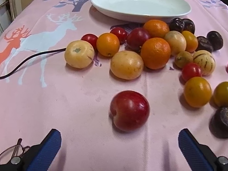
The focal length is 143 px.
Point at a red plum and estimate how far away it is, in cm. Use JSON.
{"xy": [129, 110], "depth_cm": 12.8}
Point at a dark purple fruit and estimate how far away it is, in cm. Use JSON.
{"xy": [225, 122], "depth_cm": 13.0}
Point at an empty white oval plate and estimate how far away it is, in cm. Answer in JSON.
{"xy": [140, 3], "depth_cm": 34.0}
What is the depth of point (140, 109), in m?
0.131
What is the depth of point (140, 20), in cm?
24.6
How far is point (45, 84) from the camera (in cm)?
18.5
